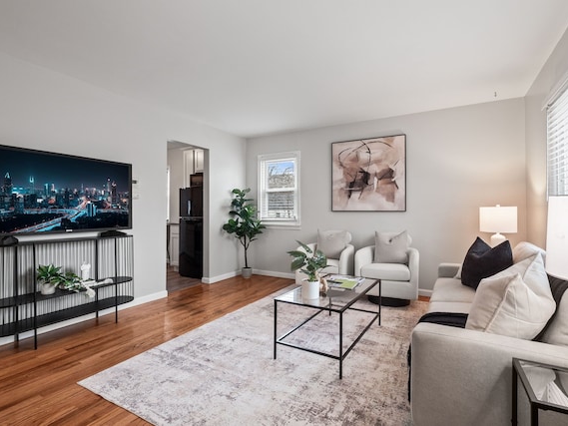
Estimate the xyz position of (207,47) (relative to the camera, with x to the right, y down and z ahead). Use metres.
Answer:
(-0.66, -1.41, 2.59)

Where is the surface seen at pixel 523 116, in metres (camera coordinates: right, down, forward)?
(2.96, -1.20, 3.73)

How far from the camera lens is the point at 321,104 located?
396 centimetres

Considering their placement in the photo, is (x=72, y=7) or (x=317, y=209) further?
(x=317, y=209)

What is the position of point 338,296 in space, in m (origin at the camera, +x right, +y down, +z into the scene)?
(0.46, 0.71, 2.56)

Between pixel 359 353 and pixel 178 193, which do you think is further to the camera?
pixel 178 193

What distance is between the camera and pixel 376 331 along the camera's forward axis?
114 inches

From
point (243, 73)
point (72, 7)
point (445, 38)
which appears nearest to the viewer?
point (72, 7)

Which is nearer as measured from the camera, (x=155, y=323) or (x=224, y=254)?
(x=155, y=323)

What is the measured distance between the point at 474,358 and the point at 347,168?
148 inches

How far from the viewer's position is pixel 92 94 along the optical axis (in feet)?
11.0

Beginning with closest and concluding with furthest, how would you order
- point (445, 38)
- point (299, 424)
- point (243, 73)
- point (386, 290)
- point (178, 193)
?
point (299, 424) → point (445, 38) → point (243, 73) → point (386, 290) → point (178, 193)

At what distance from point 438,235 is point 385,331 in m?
1.95

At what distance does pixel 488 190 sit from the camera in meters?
3.94

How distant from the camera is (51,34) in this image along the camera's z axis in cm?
238

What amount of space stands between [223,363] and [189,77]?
9.06 feet

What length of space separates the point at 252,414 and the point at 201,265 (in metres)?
3.72

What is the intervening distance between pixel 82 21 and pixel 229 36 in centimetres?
105

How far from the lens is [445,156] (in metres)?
4.17

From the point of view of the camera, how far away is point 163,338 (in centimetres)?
281

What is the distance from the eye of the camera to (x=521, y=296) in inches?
54.5

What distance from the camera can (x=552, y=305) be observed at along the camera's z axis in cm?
141

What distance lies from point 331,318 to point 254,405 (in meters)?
1.58
